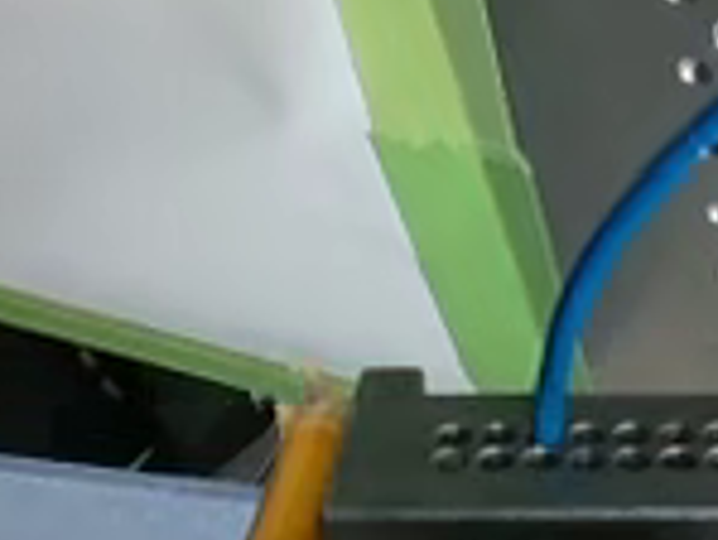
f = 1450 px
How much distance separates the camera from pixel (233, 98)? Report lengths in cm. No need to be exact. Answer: 38 cm
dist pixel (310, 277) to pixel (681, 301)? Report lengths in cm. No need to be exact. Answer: 13 cm
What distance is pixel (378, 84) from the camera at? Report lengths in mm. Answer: 338 mm
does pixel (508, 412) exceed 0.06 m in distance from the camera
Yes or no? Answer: Yes
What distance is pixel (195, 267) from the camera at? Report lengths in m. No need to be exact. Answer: 0.46 m
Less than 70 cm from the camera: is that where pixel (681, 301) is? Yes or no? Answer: Yes
